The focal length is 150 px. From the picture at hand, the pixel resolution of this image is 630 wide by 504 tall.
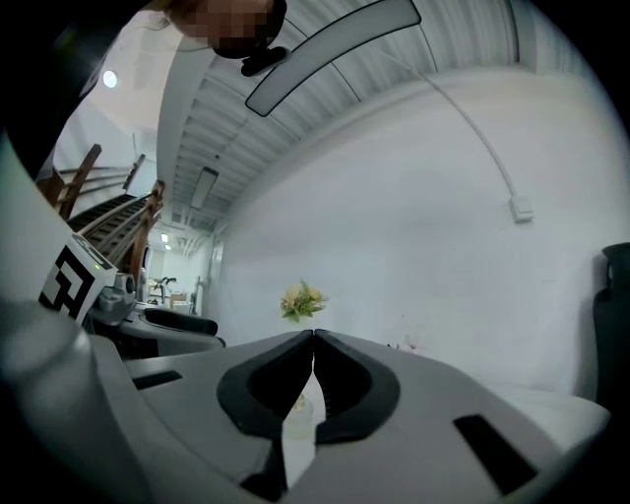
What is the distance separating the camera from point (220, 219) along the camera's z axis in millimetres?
2733

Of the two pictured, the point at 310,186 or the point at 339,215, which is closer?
the point at 339,215

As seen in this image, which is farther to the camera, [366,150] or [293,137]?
[293,137]

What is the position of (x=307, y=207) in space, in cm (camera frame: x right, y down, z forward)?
(-6.0, -32.5, 100.0)

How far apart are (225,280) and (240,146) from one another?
5.593 ft

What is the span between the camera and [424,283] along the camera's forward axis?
1.558 feet

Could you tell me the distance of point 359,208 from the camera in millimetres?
730

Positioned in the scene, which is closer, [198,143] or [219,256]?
[198,143]

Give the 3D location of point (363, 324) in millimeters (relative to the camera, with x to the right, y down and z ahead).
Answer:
(207, 307, 592)

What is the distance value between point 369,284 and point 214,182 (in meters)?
2.019

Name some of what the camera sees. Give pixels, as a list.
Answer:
- container (301, 414)

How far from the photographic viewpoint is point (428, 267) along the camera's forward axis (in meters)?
0.477

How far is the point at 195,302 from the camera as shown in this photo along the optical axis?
108.57 inches

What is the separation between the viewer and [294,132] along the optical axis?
49.26 inches

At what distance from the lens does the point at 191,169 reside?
5.102 ft

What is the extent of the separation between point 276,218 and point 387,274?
1014mm

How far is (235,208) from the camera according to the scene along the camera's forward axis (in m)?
2.246

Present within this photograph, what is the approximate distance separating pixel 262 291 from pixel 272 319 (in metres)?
0.256
